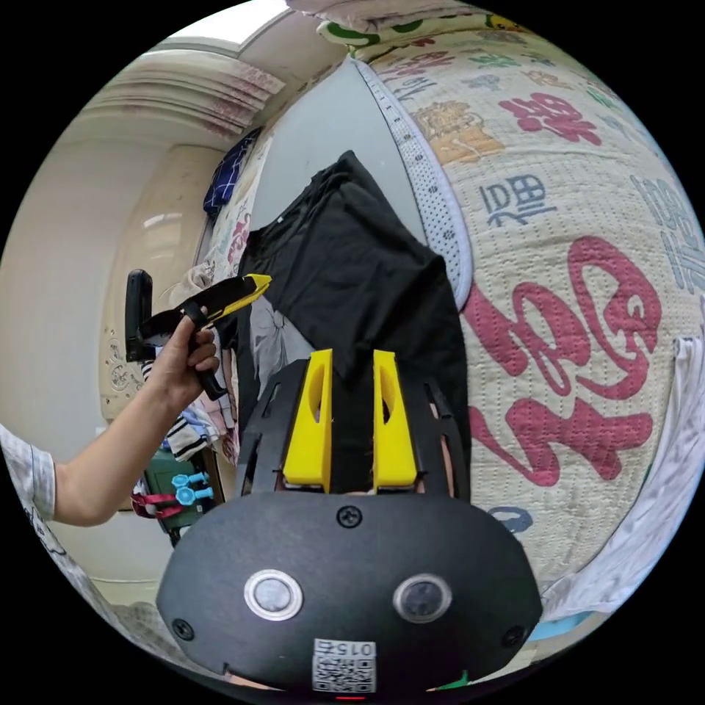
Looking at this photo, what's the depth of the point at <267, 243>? 19.5 inches.
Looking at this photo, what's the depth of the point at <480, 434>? 8.3 inches.
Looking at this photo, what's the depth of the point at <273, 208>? 20.1 inches.
